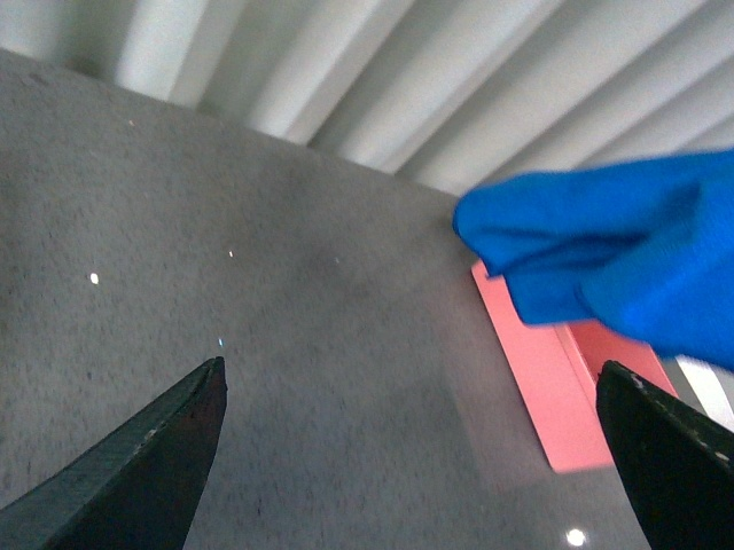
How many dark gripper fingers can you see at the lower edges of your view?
There are two dark gripper fingers.
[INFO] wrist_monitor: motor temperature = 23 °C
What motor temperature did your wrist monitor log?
23 °C
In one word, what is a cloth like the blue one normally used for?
Wiping
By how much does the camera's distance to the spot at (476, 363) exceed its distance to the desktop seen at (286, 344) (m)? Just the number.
0.157
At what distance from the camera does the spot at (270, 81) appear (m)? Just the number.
0.535
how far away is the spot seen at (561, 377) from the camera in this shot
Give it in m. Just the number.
0.560
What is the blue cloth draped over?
A pinkish-red box-like object
